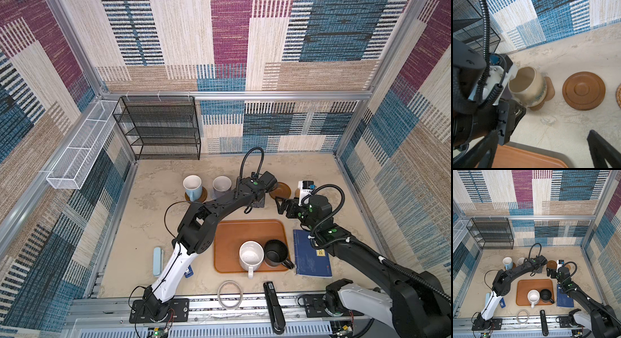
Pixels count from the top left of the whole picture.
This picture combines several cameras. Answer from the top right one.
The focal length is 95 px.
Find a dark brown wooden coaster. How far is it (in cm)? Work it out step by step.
Location: (583, 90)
Edge pixels: (583, 71), (583, 110)
Size in pixels = 110 - 71 = 39 px
True size ≈ 10.9 cm
Distance = focal length × true size / size in pixels = 95 × 10.9 / 39 = 26.6 cm
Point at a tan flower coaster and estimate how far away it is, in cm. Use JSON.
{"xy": [549, 88], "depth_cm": 30.8}
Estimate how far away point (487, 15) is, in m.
0.11
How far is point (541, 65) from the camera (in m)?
0.40
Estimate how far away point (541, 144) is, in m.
0.23
